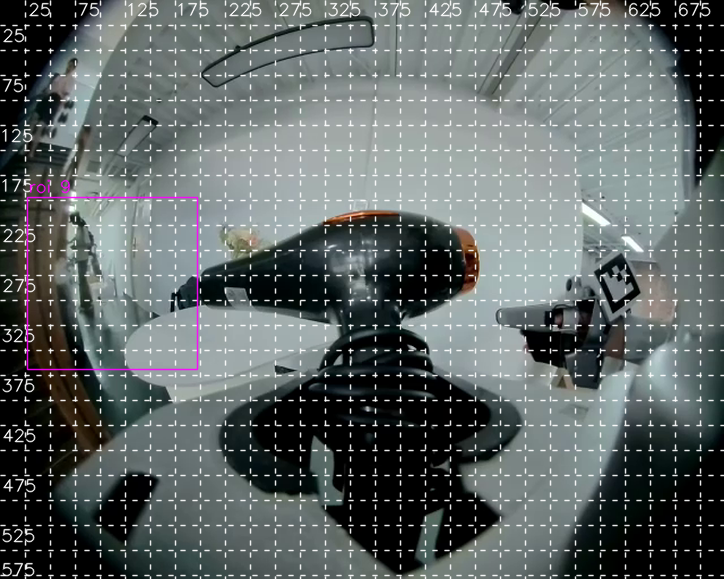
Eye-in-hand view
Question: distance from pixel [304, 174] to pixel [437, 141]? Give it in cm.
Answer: 96.7 cm

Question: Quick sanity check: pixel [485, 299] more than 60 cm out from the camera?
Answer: Yes

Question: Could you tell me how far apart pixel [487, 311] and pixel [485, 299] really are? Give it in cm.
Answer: 8.8 cm

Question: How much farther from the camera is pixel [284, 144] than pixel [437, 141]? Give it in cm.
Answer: 15.3 cm

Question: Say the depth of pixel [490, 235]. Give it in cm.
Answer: 94.9 cm

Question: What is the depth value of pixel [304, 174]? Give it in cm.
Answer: 107.8 cm

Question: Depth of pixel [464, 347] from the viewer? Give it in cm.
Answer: 105.7 cm

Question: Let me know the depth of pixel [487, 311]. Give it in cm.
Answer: 100.7 cm

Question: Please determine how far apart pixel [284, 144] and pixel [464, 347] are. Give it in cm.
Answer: 207.5 cm

